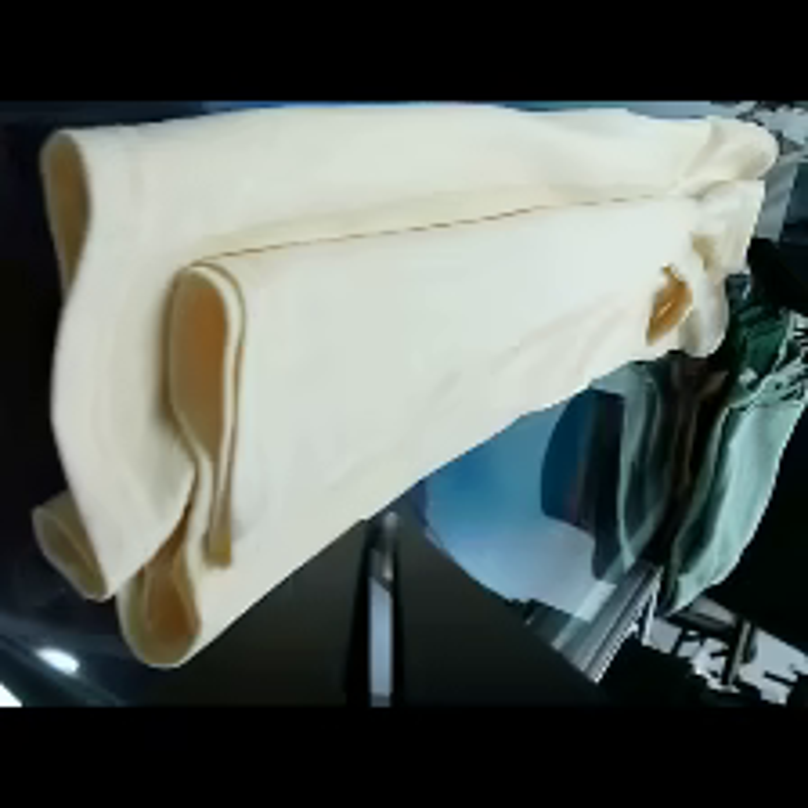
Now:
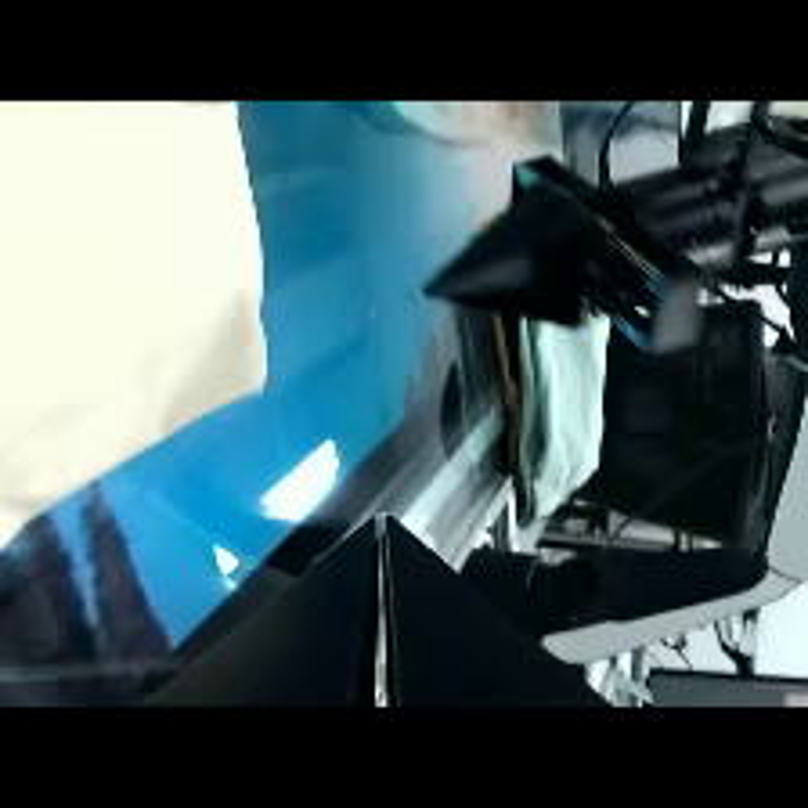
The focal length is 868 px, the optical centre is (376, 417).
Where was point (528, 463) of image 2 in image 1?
[680, 555]
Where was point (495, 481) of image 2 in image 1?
[645, 569]
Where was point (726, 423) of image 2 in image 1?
out of view
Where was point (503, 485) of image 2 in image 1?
[653, 574]
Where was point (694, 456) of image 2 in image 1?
[805, 559]
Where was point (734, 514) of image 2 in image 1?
out of view
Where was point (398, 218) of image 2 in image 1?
hidden
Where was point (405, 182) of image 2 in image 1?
hidden
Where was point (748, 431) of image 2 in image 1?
out of view
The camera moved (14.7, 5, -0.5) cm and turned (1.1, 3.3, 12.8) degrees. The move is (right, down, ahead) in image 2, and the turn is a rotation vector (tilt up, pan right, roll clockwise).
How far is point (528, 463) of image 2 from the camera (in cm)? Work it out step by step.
Same point in image 1: (680, 555)
Lens distortion: small
With the camera's turn undone = (680, 555) rotated by (-1.1, -3.3, -12.8) degrees = (650, 505)
Shift in x = 650 - 528 = 122 px
Pixels from centre = 650 - 376 = 274 px
Depth = (focal length · move right - pixels from centre · move ahead) / shift = (868 · 14.7 - 274 · (-0.5)) / 122 = (12759.6 - (-137)) / 122 = 12896.6 / 122 = 105.7 cm
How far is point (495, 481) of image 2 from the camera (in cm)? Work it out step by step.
Same point in image 1: (645, 569)
Lens distortion: small
With the camera's turn undone = (645, 569) rotated by (-1.1, -3.3, -12.8) degrees = (620, 526)
Shift in x = 620 - 495 = 125 px
Pixels from centre = 620 - 376 = 244 px
Depth = (focal length · move right - pixels from centre · move ahead) / shift = (868 · 14.7 - 244 · (-0.5)) / 125 = (12759.6 - (-122)) / 125 = 12881.6 / 125 = 103.1 cm
